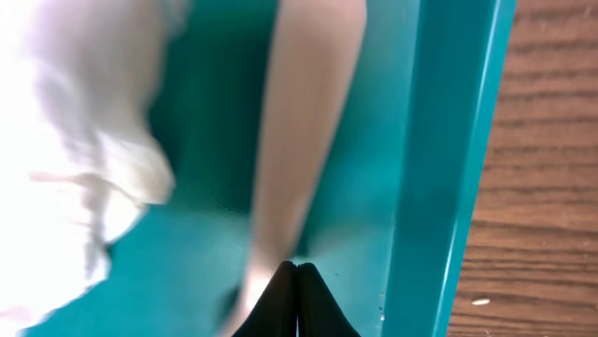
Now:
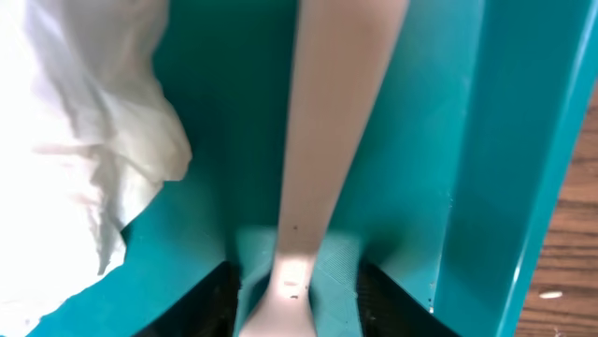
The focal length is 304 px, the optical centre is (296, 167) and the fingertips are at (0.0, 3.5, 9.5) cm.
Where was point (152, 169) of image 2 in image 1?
[136, 193]
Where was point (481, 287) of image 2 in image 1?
[419, 294]
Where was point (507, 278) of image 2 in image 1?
[438, 284]
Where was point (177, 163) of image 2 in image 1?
[159, 188]
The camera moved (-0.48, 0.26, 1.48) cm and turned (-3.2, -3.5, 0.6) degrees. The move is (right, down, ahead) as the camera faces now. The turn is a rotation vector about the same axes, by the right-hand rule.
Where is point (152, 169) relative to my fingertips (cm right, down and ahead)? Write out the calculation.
In image 1: (136, 193)
Lens distortion: small
Without the rotation = (136, 193) rotated by (3.2, 3.5, -0.6) degrees = (160, 177)
Parallax in x = 160 − 152 = 8 px, too small to triangulate
Depth ≈ 7.5 cm
Right of the camera = (x − centre x) × depth ÷ focal length = (152 − 296) × 7.5 ÷ 304 = -3.6 cm
Down from the camera = (y − centre y) × depth ÷ focal length = (169 − 167) × 7.5 ÷ 304 = 0.0 cm
Offset = (right, down, depth) − fingertips = (-3.6, 0.0, 7.5) − (0.0, 3.5, 9.5) = (-3.6, -3.5, -2.0) cm
Between the fingers? no
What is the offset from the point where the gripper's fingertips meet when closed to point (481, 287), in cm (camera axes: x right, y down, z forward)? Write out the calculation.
In image 1: (419, 294)
Lens distortion: small
Without the rotation = (419, 294) rotated by (3.2, 3.5, -0.6) degrees = (439, 276)
Parallax in x = 439 − 481 = -42 px
Pixels from centre = 439 − 296 = 143 px
Depth = (focal length × move right − pixels from centre × move ahead) ÷ parallax = (304 × (-0.48) − 143 × 1.48) ÷ (-42) = (-145.92 − 211.64) ÷ (-42) = -357.56 ÷ (-42) = 8.5 cm
Right of the camera = (x − centre x) × depth ÷ focal length = (481 − 296) × 8.5 ÷ 304 = 5.2 cm
Down from the camera = (y − centre y) × depth ÷ focal length = (287 − 167) × 8.5 ÷ 304 = 3.4 cm
Offset = (right, down, depth) − fingertips = (5.2, 3.4, 8.5) − (0.0, 3.5, 9.5) = (5.2, -0.1, -1.0) cm
Between the fingers? no
